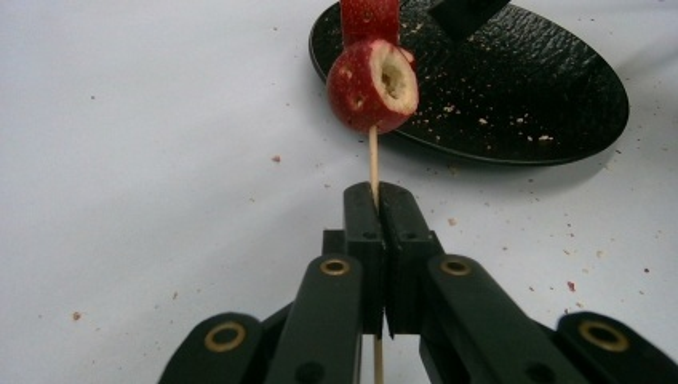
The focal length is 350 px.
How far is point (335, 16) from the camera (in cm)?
25.2
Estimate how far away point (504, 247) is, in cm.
16.5
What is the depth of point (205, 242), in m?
0.153
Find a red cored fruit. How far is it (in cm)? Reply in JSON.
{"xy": [373, 92], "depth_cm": 8.6}
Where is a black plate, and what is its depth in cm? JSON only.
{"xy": [523, 104], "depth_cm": 22.4}
